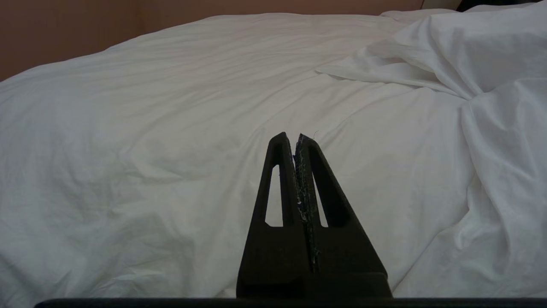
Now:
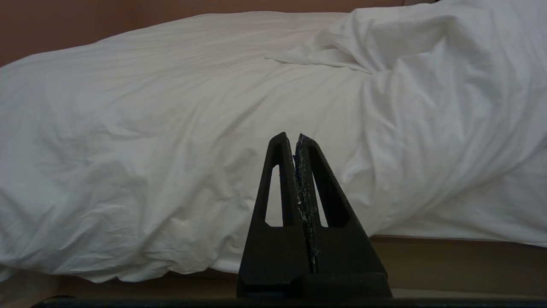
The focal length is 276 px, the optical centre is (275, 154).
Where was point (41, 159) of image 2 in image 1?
[52, 208]
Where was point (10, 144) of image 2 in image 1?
[12, 188]
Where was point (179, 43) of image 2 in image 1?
[205, 51]
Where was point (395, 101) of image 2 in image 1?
[525, 140]
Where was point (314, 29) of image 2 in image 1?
[348, 34]
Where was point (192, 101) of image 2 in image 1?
[246, 132]
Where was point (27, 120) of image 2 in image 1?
[34, 155]
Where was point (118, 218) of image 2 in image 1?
[154, 289]
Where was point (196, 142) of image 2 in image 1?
[256, 189]
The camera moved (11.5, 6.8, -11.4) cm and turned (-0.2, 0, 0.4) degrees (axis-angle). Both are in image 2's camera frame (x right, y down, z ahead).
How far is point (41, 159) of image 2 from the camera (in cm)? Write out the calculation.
Same point in image 1: (52, 208)
Lens distortion: small
Corrected for the turn = (52, 208) rotated by (0.2, 0, -0.4) degrees = (53, 209)
Parallax in y = 209 - 159 = 50 px
Pixels from centre = 209 - 154 = 55 px
Depth = (focal length · move down - pixels from centre · move ahead) / parallax = (276 · 6.8 - 55 · (-11.4)) / 50 = (1876.8 - (-627)) / 50 = 2503.8 / 50 = 50.1 cm
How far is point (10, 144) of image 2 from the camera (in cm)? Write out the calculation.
Same point in image 1: (12, 188)
Lens distortion: small
Corrected for the turn = (12, 188) rotated by (0.2, 0, -0.4) degrees = (12, 189)
Parallax in y = 189 - 144 = 45 px
Pixels from centre = 189 - 154 = 35 px
Depth = (focal length · move down - pixels from centre · move ahead) / parallax = (276 · 6.8 - 35 · (-11.4)) / 45 = (1876.8 - (-399)) / 45 = 2275.8 / 45 = 50.6 cm
